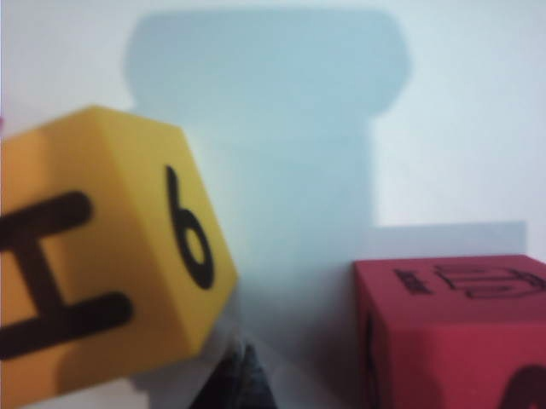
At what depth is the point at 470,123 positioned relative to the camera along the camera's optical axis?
4.51 inches

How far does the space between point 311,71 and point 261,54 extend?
16mm

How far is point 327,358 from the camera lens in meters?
0.125

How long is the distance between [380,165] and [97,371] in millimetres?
90

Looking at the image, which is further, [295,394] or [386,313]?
[295,394]

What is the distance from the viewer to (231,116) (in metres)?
0.119

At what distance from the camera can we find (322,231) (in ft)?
0.396

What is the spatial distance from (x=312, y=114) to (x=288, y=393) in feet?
0.294

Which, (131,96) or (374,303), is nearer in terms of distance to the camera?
(374,303)

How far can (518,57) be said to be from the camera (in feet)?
0.366

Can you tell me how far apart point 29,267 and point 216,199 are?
0.185 feet

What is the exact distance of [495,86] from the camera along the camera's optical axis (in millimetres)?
113

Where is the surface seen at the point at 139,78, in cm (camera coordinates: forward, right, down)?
(11.9, -4.2, -3.8)

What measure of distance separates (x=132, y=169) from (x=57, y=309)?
0.100 feet

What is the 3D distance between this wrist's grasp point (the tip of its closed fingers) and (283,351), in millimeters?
33

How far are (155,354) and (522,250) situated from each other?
107 millimetres

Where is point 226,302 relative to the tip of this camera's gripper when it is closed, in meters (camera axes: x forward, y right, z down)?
(0.029, -0.008, -0.005)

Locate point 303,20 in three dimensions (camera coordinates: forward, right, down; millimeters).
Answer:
(114, 7, -54)

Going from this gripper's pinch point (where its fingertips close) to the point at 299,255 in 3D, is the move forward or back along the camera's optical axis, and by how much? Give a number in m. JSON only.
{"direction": "forward", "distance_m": 0.026}

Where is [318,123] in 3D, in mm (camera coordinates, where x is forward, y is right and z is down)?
(117, 12, -24)

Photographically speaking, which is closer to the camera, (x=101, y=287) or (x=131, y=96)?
(x=101, y=287)

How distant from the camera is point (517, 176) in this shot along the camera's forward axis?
0.115 m

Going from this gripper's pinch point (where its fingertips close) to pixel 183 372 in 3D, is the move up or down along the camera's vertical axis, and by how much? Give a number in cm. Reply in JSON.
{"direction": "down", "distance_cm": 1.8}

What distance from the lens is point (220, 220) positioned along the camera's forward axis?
122mm

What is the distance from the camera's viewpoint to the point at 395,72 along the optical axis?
11.4cm
